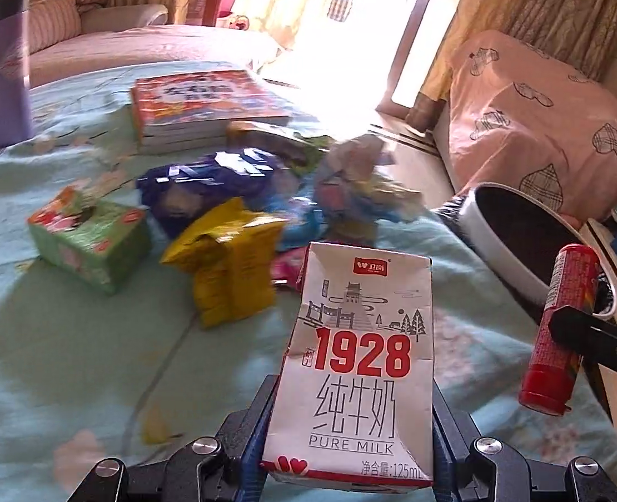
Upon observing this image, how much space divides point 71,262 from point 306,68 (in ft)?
10.137

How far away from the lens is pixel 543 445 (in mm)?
155

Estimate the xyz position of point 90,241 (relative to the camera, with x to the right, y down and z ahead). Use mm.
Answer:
(-130, -10, 176)

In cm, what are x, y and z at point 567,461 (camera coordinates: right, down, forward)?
(16.8, 13.3, 14.5)

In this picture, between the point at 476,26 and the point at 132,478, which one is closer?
the point at 132,478

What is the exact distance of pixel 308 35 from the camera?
305.4 cm

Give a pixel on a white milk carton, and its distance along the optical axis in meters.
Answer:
(357,369), 0.095 meters

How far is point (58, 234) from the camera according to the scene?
17.4 centimetres

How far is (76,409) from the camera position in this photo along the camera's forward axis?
13.0 cm

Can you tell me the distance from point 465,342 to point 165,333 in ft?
0.616

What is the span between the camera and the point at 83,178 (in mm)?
263

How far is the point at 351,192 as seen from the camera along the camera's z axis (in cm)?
23.0

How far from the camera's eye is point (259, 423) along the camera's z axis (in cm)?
8.5

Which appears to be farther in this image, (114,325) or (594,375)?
(594,375)

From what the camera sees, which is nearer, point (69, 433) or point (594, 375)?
point (69, 433)

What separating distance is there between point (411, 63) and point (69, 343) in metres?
2.375

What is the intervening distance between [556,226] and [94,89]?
0.703 metres

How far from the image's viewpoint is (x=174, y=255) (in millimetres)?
176

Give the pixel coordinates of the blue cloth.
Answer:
[56, 352]
